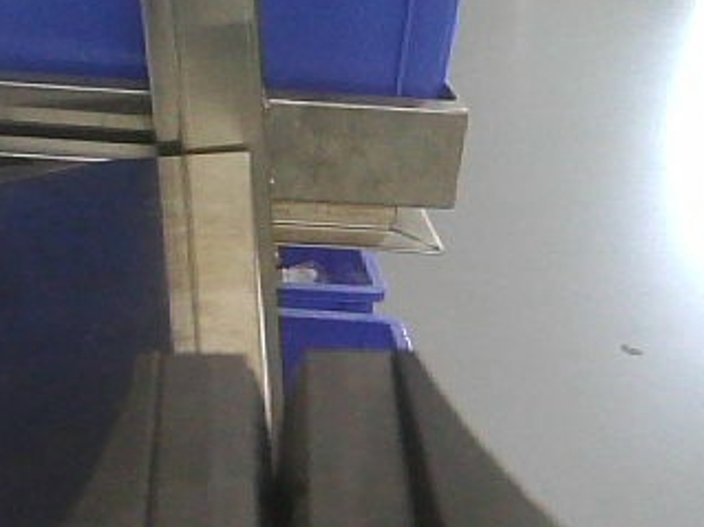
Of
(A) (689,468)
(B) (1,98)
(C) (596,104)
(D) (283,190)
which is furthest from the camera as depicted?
(C) (596,104)

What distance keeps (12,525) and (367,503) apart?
10.92 inches

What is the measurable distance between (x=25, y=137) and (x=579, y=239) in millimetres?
1489

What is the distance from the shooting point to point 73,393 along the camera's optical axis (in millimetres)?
408

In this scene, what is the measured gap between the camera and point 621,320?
1.764 meters

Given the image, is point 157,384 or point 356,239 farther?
point 356,239

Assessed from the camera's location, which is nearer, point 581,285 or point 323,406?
point 323,406

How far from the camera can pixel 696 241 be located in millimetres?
1966

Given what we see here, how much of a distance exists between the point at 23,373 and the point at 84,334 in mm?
34

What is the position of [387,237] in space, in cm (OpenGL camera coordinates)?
(2.3, 1.7, -71.7)

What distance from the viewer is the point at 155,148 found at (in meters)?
0.630

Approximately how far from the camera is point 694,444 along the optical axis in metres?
1.505

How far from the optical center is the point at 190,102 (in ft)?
1.974

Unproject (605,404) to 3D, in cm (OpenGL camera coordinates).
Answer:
(34.5, -19.0, -158.2)

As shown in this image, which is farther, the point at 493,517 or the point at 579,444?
the point at 579,444

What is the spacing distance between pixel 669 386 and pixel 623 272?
31.9cm

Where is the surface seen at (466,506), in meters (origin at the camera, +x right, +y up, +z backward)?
(0.009, -0.019, -0.092)

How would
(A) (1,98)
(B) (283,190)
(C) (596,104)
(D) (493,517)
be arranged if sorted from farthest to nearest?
(C) (596,104), (B) (283,190), (A) (1,98), (D) (493,517)

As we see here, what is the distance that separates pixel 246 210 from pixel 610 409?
1.119 meters

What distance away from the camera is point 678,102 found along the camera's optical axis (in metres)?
2.525

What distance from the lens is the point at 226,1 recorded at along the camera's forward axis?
1.886 ft

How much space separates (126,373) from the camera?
0.420 meters

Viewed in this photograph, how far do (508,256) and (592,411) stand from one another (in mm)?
439
